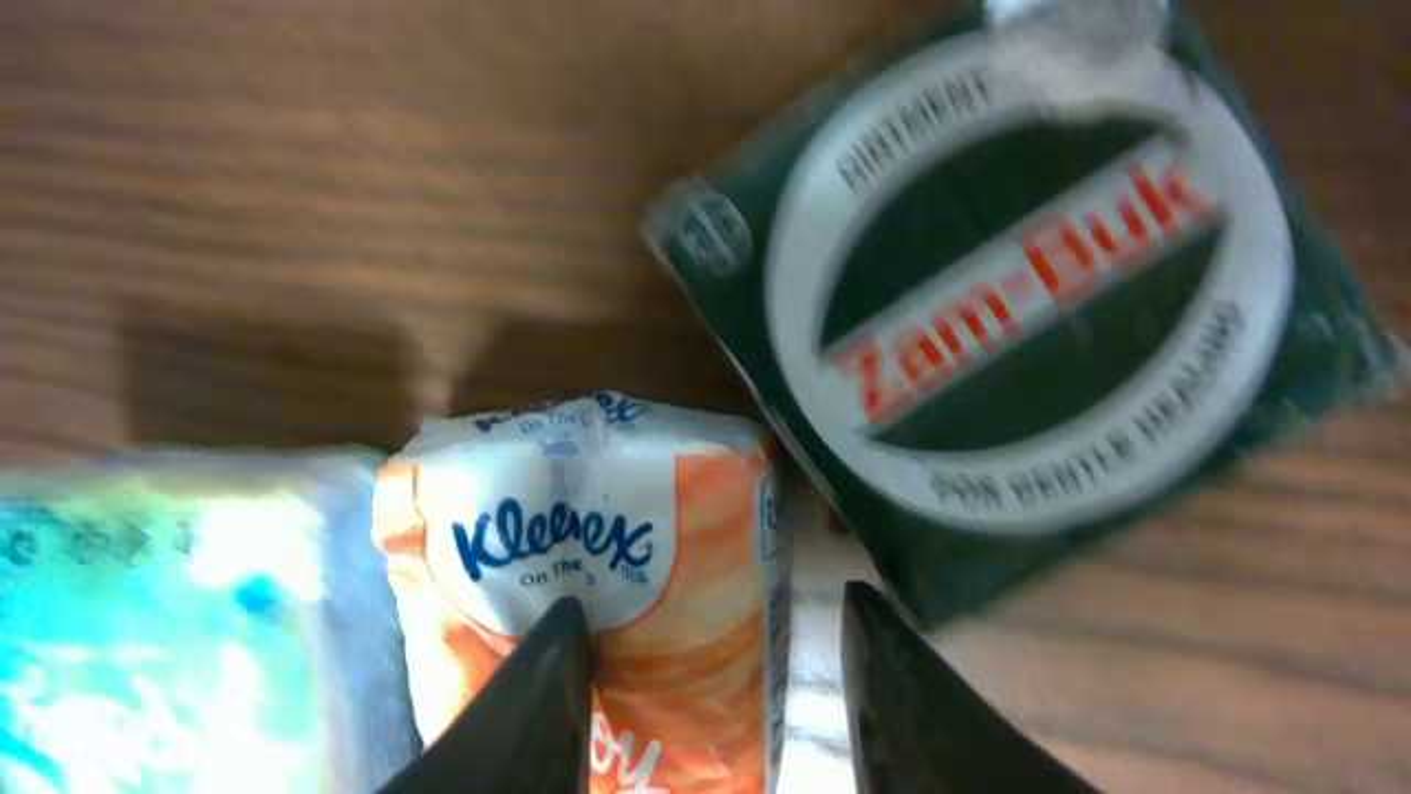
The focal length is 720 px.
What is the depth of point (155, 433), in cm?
12.2
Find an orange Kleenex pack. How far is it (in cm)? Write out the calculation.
Location: (587, 585)
Edges: (397, 592), (785, 592)
Span in the image = 785 - 397 = 388 px
Real span ≈ 5.2 cm
Distance from the camera = focal length · real span / span in the image = 720 · 5.2 / 388 = 9.6 cm
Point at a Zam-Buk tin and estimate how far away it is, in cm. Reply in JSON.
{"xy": [1037, 309], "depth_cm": 8.0}
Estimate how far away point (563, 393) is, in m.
0.112
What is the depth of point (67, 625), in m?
0.091
